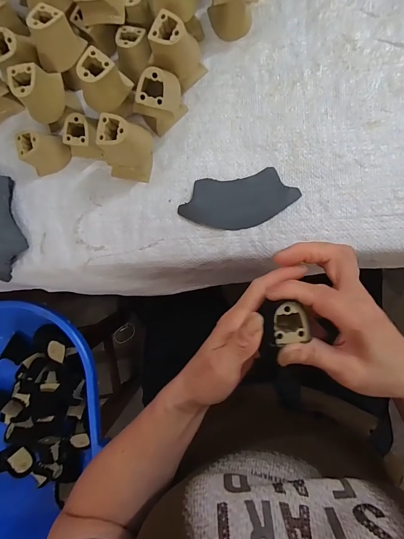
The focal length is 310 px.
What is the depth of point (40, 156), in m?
0.322
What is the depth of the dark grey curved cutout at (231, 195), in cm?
33.4
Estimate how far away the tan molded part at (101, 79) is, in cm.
30.0
